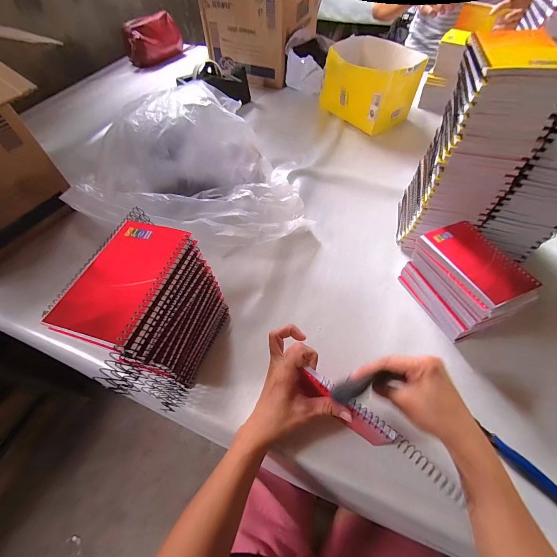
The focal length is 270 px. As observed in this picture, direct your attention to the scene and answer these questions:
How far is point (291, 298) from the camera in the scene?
1.502 ft

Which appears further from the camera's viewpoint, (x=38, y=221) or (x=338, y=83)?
(x=338, y=83)

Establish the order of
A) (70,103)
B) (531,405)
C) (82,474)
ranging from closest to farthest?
(531,405) < (70,103) < (82,474)

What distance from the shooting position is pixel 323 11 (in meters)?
1.68

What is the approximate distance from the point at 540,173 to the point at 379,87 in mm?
449

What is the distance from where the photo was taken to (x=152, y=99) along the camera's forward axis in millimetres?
488

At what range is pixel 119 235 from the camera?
0.29m

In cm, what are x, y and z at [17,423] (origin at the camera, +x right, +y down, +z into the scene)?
(-89.3, 49.6, 90.0)

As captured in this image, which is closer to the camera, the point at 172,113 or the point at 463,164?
the point at 463,164

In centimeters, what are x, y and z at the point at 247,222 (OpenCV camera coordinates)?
(-5.5, -9.6, 47.1)

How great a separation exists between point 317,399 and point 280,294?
196mm

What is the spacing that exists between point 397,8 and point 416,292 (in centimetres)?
102.5

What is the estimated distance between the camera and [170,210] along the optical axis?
1.380 ft

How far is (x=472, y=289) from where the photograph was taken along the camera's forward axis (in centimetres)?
35.6

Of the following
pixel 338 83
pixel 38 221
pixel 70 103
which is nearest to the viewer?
pixel 38 221

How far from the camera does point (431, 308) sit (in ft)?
1.41

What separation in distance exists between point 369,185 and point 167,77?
90.4 centimetres

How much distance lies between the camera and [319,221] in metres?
0.56

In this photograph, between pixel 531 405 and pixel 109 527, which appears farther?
pixel 109 527

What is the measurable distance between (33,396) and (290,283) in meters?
1.07

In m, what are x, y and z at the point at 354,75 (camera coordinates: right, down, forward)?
(0.183, -0.493, 0.667)

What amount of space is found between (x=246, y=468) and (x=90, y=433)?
3.492 ft

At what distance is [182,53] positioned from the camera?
1.06 meters
